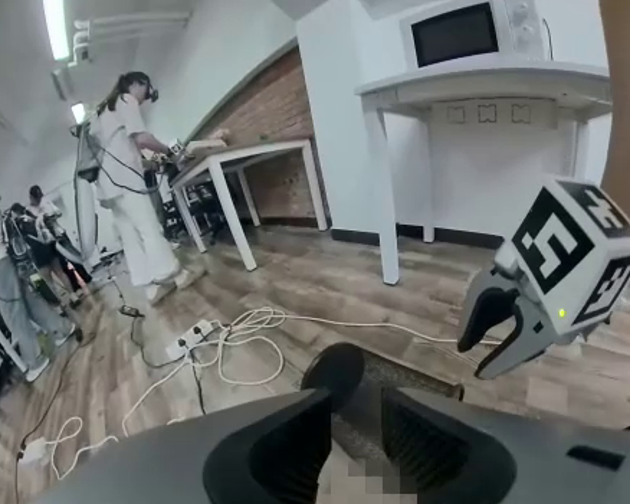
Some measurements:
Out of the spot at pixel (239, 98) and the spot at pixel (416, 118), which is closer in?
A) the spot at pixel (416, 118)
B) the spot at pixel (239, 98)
A

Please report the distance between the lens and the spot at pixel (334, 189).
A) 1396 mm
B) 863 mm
A

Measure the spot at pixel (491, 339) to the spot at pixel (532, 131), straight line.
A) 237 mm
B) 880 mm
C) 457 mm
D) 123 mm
B

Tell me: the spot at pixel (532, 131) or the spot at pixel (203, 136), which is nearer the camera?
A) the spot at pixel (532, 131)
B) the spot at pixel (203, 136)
A

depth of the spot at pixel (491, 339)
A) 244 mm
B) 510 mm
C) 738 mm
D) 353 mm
B

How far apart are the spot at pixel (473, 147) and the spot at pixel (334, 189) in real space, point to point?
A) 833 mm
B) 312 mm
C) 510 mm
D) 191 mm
A

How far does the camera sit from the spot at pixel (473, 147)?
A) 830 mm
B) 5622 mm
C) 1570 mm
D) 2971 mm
A

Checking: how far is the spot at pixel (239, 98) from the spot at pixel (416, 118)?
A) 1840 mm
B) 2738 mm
A

